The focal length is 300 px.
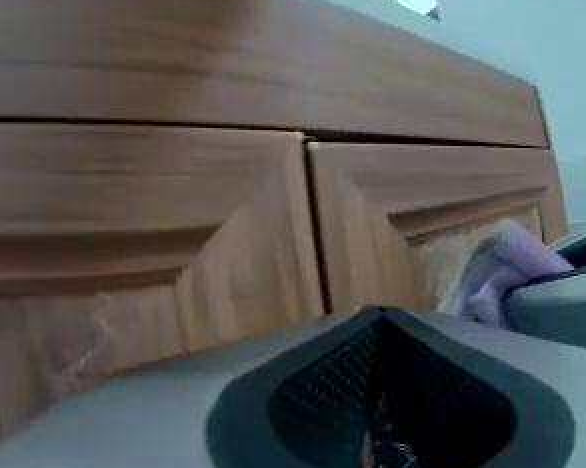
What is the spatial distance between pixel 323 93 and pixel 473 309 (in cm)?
12.5

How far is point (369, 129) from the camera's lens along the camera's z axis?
5.08 inches

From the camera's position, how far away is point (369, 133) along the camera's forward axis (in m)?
0.129

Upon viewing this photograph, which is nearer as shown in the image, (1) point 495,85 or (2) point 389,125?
(2) point 389,125

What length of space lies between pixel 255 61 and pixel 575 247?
7.21 inches

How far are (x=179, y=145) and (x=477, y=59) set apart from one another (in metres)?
0.214

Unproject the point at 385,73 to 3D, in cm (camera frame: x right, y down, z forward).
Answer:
(4.4, -8.1, 13.2)

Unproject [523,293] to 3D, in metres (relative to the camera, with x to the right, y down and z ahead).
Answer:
(0.101, 0.033, 0.114)

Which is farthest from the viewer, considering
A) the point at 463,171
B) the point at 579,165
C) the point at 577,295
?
the point at 579,165

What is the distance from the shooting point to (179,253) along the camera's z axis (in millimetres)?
101

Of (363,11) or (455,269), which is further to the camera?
(455,269)

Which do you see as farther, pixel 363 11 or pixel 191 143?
pixel 363 11

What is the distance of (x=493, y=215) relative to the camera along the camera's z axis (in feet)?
0.547

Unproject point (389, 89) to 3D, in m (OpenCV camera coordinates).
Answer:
(0.046, -0.072, 0.134)

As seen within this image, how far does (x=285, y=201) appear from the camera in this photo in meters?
0.115

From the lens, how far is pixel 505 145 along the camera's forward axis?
0.179 meters

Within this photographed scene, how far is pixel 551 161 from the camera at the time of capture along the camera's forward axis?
220mm

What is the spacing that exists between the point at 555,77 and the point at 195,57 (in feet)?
9.459

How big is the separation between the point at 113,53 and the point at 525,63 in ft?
9.987

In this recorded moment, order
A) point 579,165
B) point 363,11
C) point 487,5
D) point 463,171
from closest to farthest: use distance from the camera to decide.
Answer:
point 363,11, point 463,171, point 579,165, point 487,5

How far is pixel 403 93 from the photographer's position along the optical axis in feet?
0.452

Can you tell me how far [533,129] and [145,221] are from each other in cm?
29.9

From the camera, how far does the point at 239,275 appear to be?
0.109 metres
